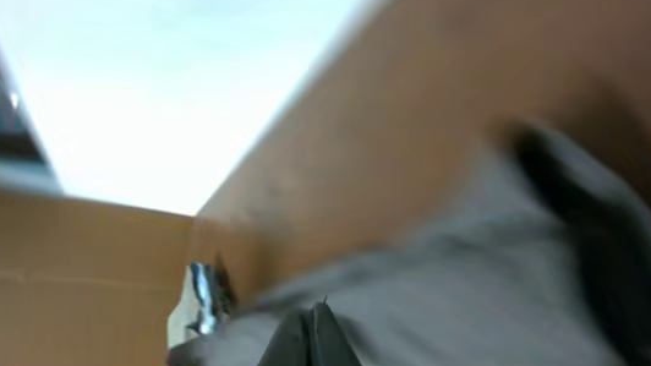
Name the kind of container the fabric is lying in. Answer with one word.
Box
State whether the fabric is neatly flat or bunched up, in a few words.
Bunched up
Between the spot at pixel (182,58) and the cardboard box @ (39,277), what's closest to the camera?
The spot at pixel (182,58) is closest.
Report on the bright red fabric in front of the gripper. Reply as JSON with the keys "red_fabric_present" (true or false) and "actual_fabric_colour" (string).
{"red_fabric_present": false, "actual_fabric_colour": "grey"}
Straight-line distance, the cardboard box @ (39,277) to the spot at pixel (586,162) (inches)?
Approximately 48.1 in.
